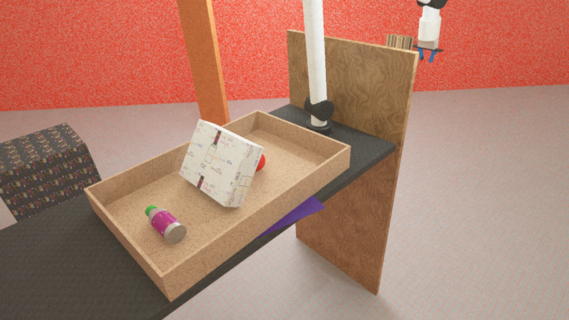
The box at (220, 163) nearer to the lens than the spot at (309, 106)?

Yes

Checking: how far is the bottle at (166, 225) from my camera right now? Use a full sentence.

The scene depth at the bottle at (166, 225) is 75.3 centimeters.

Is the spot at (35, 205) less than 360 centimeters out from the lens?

Yes

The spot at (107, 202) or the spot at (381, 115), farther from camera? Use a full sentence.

From the camera's viewpoint, the farther of the spot at (107, 202) and the spot at (381, 115) is the spot at (381, 115).

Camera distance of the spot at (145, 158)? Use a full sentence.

Along the camera's viewing axis, the spot at (145, 158) is 267.6 centimeters out.

